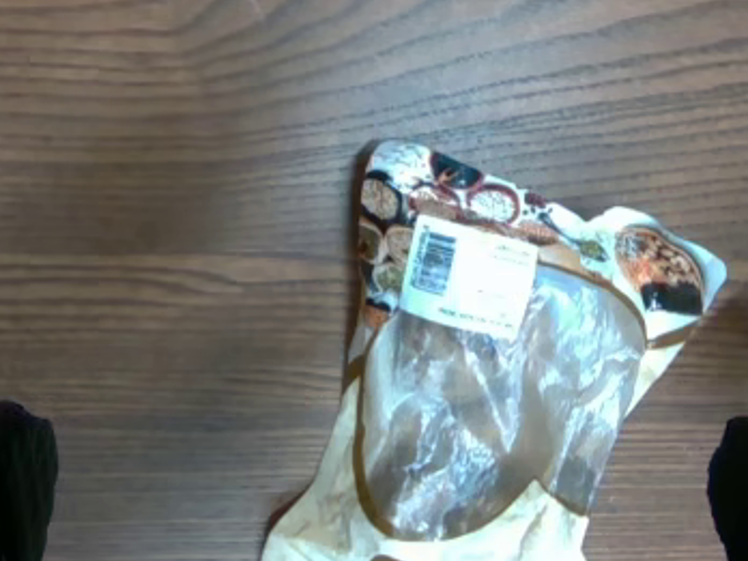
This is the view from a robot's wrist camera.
Distance, please: fingertips to the snack bag near (534, 308).
Answer: About 0.187 metres
The white barcode label: left or right of the hand?
Answer: Right
How far to go forward till I'm level with the white barcode label?
Answer: About 0.161 metres
